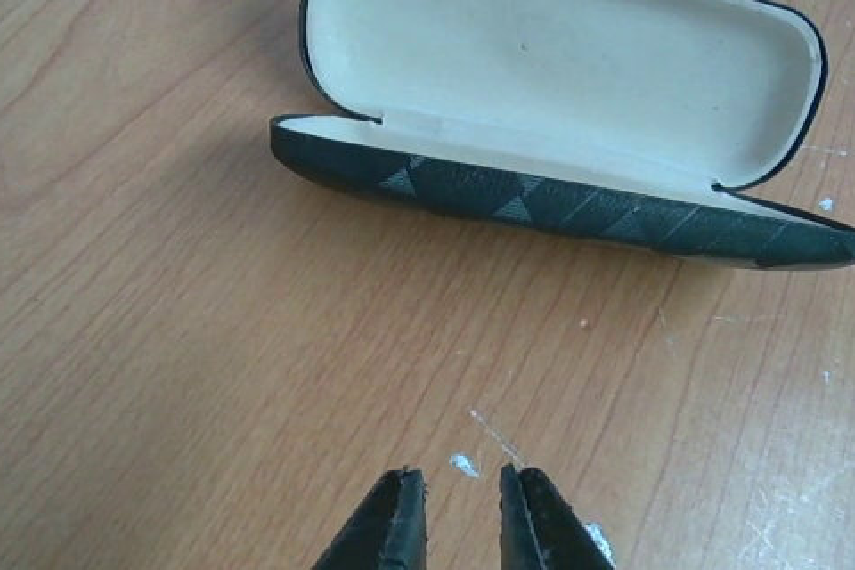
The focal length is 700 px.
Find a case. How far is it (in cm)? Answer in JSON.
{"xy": [517, 79], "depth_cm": 21.1}
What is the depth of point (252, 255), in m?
0.187
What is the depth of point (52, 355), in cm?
16.4
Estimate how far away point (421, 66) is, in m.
0.207
